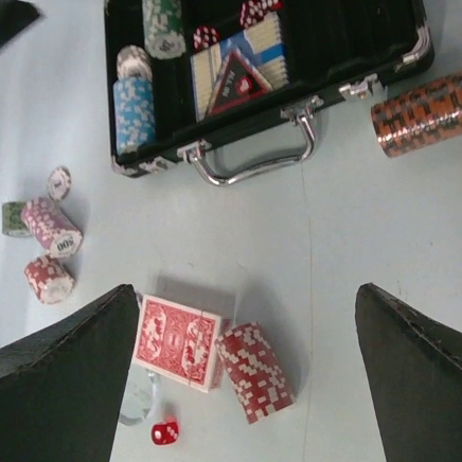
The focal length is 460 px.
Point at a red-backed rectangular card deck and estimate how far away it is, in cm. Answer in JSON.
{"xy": [178, 330], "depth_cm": 39.8}
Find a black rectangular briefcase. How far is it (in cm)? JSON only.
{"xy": [353, 24], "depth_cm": 33.4}
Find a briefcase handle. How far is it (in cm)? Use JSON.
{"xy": [300, 112], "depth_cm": 34.5}
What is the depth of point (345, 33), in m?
0.335
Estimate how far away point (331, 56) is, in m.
0.340
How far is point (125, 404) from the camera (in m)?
0.439
